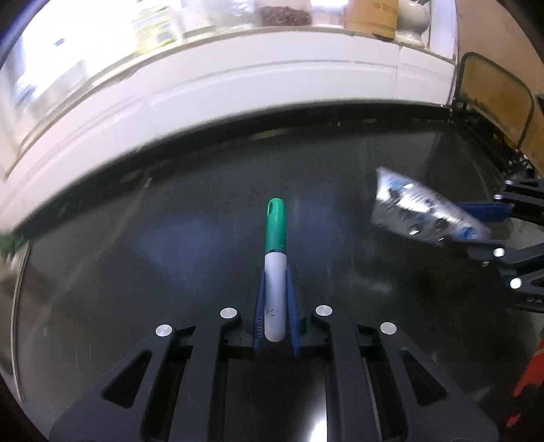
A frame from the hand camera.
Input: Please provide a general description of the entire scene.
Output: A glossy dark surface fills most of the view, bordered by a curved white edge, with several partly visible items beyond it. A slender object with a green upper part and a whitish lower part appears between the dark gripper fingers in the foreground. On the right, another dark mechanical device with bolts extends into view near a blurred silvery object.
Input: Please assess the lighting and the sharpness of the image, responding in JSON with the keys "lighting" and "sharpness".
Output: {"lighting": "bright, with light reflections on the glossy dark surface", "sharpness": "moderate, with some blur on the right side"}
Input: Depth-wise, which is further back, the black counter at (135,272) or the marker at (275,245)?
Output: the black counter
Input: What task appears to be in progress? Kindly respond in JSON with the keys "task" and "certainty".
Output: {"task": "handling small objects over a dark surface with robotic grippers", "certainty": "moderate"}
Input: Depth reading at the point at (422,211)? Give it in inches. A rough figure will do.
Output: around 4 inches
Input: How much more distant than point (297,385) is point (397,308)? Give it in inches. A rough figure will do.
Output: around 1 inch
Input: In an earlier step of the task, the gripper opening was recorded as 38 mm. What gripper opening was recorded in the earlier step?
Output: It was 38 mm.
